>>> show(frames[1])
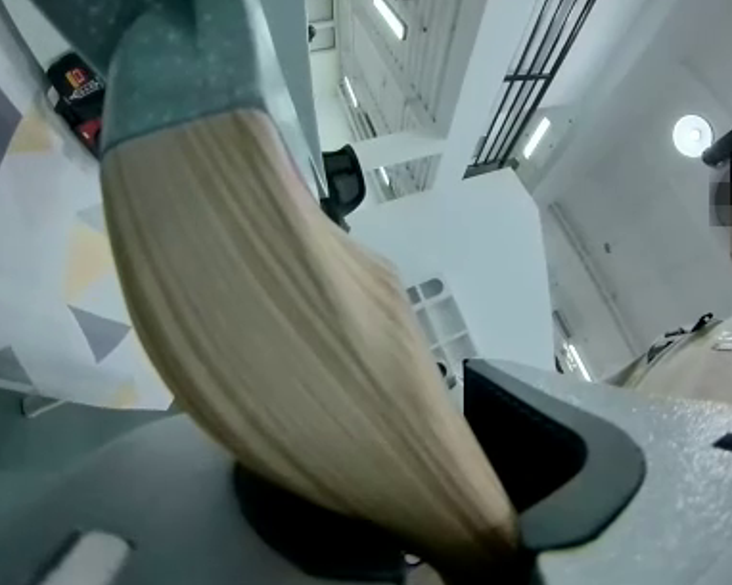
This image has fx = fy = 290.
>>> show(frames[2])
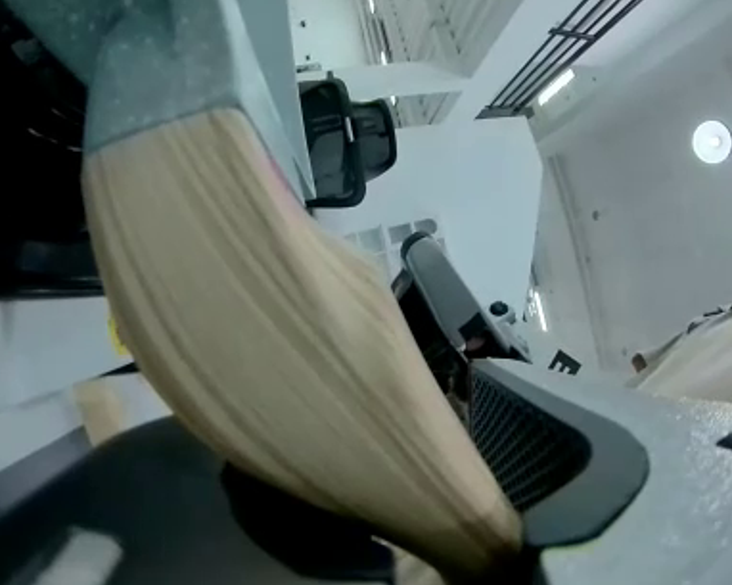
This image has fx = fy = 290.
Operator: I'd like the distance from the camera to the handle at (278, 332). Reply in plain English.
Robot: Maybe 0.06 m.
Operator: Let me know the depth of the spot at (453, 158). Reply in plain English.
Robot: Roughly 2.78 m from the viewpoint.
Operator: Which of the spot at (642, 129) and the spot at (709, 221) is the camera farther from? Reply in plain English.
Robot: My answer is the spot at (642, 129).
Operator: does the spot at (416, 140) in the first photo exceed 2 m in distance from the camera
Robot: yes
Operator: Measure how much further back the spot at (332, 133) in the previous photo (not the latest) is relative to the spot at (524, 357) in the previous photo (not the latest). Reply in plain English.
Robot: Depth difference is 2.07 m.
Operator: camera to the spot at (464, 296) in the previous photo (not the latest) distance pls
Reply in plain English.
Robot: Close to 2.80 m.
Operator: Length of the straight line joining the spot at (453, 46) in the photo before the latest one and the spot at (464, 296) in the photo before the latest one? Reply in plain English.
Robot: Best guess: 2.40 m.
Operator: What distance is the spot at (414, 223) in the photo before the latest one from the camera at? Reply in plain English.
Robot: The spot at (414, 223) in the photo before the latest one sits about 3.03 m away.
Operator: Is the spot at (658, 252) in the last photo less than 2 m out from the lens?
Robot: no
